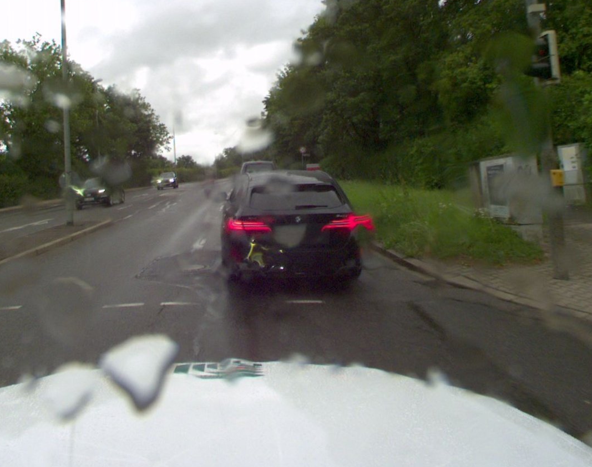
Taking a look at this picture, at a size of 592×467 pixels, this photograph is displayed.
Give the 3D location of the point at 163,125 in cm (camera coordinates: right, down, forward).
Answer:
(-1804, -1418, 6908)

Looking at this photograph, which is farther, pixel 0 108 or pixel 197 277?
pixel 0 108

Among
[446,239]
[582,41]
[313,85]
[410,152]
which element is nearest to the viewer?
[446,239]

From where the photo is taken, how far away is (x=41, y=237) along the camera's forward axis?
38.6 ft

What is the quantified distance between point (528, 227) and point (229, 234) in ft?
17.1

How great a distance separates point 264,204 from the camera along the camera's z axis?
6.33 metres

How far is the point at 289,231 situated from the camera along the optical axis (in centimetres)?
632

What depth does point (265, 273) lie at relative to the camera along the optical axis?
627cm

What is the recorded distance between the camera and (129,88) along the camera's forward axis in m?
68.2

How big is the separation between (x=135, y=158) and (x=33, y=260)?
201ft

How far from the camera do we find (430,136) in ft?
81.0

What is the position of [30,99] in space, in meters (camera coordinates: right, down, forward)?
(-21.95, -10.74, 40.45)

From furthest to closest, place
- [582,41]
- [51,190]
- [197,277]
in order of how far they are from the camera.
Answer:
1. [51,190]
2. [582,41]
3. [197,277]

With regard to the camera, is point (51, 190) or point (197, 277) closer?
point (197, 277)

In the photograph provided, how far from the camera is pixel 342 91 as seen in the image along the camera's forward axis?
25.3 m

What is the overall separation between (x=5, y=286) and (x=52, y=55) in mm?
37007

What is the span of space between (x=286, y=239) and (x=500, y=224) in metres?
4.48

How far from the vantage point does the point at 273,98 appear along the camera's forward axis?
60.2 m

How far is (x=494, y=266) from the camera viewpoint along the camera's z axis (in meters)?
7.76

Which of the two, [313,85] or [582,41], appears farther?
[313,85]

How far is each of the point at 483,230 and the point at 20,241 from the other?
9217 millimetres

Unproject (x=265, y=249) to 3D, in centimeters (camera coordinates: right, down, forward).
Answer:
(-40, 17, 628)

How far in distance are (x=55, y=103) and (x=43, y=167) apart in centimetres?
495
